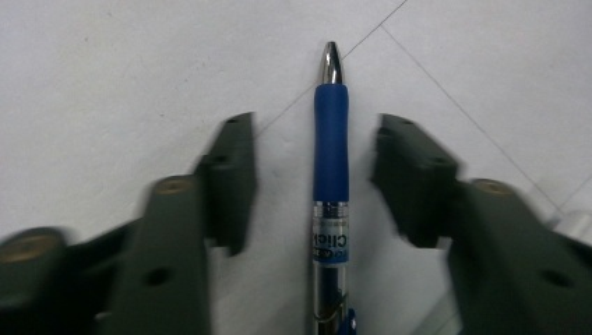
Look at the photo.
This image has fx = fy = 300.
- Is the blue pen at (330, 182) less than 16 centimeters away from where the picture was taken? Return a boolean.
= True
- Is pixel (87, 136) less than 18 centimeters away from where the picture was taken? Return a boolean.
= True
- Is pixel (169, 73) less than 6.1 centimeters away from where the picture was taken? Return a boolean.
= False
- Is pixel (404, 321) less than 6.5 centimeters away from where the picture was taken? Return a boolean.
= False
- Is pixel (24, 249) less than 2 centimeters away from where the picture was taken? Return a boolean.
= False
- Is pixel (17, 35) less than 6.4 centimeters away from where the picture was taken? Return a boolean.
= False
